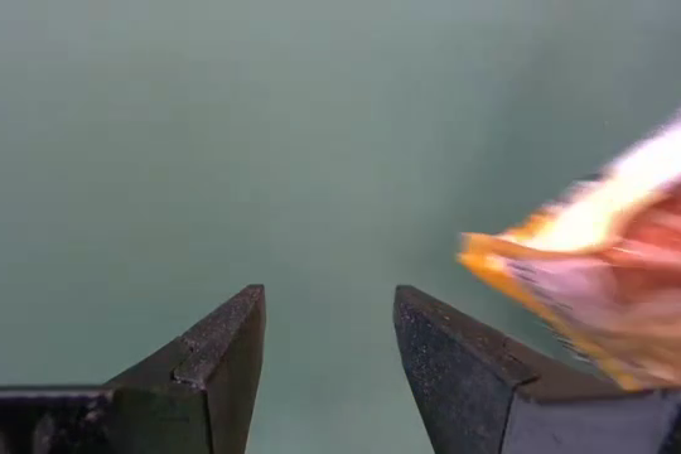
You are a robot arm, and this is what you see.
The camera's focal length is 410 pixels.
Looking at this frame, how far are the fingertips from the yellow Maruchan packet at x=594, y=262? No need to be exact.
That's about 6 centimetres.
